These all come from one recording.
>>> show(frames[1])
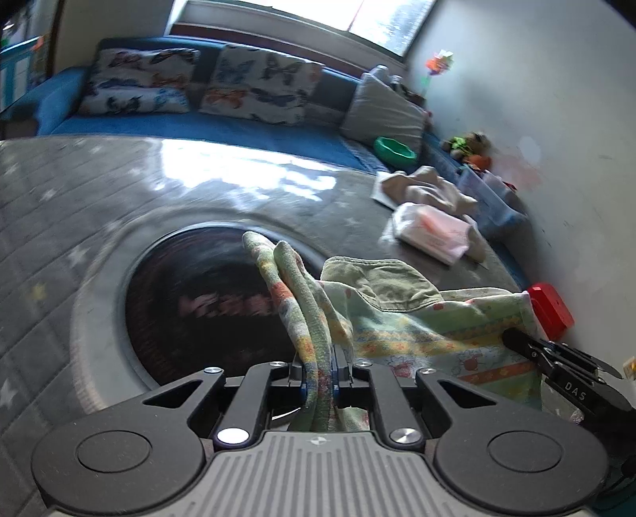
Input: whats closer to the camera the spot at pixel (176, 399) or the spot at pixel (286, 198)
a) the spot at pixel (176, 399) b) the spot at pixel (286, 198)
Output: a) the spot at pixel (176, 399)
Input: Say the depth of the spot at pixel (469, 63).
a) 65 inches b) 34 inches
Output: a) 65 inches
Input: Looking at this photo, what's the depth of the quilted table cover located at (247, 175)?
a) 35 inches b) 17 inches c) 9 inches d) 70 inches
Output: b) 17 inches
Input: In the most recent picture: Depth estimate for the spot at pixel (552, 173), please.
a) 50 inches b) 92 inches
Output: a) 50 inches
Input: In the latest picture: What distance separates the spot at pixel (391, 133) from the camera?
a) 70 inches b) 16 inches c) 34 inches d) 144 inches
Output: a) 70 inches
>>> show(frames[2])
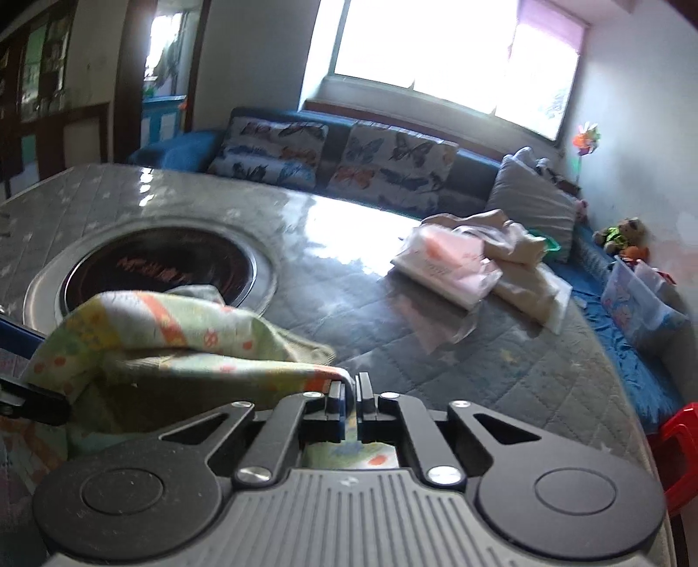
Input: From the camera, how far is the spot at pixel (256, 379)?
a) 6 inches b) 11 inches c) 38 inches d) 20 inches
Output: a) 6 inches
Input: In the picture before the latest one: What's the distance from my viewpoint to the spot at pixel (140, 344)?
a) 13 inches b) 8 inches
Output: b) 8 inches
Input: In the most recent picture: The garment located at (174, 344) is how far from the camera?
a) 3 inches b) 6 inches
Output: b) 6 inches
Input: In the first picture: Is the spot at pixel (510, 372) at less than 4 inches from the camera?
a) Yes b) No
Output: b) No
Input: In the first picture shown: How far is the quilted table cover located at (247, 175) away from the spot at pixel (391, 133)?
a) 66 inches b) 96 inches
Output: a) 66 inches
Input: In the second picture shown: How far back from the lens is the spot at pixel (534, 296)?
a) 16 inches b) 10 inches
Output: a) 16 inches
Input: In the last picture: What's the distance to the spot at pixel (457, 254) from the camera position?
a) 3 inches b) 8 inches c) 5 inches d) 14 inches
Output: d) 14 inches
